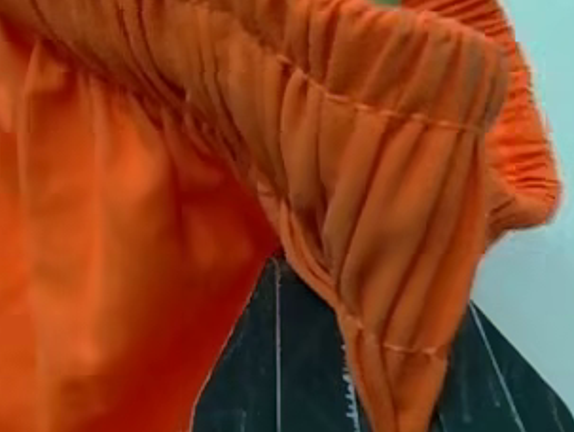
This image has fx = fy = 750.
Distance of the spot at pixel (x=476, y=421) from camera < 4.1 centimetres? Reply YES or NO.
NO.
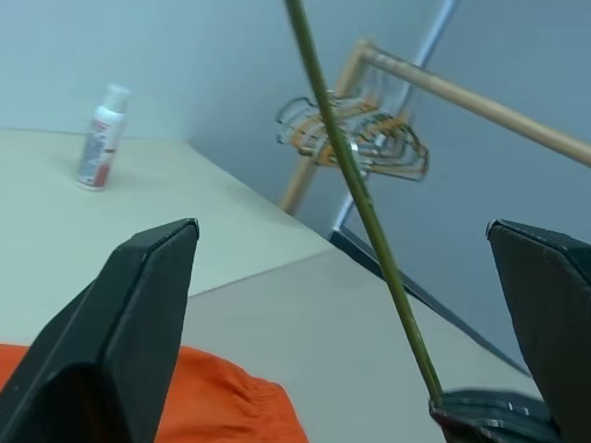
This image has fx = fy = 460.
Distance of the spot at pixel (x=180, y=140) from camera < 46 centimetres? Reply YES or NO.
NO.
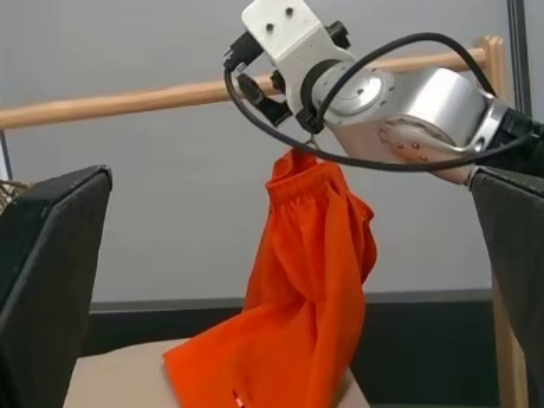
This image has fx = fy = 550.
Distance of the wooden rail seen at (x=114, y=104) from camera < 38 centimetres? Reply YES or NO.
NO.
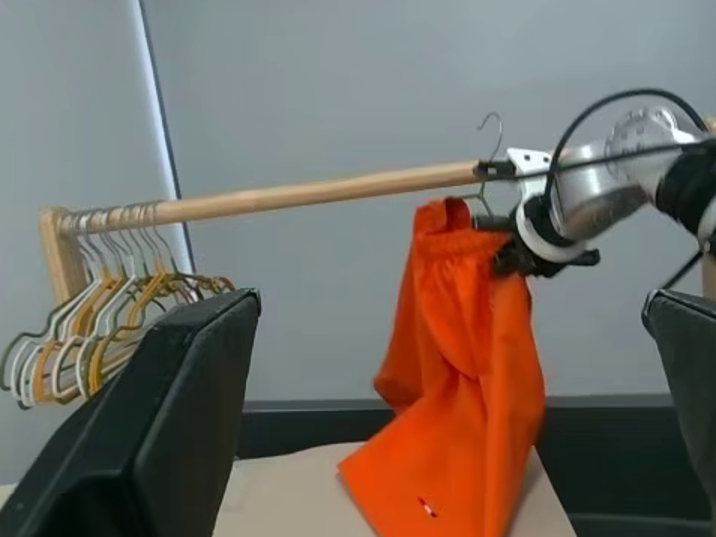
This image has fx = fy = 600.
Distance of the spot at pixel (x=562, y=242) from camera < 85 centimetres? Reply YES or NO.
YES.
